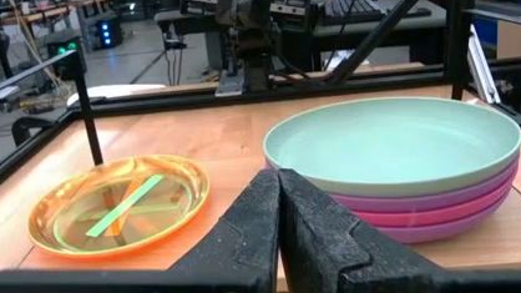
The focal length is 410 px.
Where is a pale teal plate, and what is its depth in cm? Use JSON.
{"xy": [379, 146], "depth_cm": 38.7}
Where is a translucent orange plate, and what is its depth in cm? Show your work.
Position in the image: (127, 202)
Edges: (31, 239), (206, 175)
Span in pixels = sqrt((206 - 31)**2 + (239 - 175)**2) = 186 px
Physical span ~ 15.5 cm
Depth = focal length * physical span / span in pixels = 410 * 15.5 / 186 = 34.2 cm
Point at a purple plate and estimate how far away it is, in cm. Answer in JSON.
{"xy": [445, 200], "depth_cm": 25.1}
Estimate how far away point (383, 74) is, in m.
0.787
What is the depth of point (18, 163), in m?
0.598
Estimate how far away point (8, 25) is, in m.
3.815
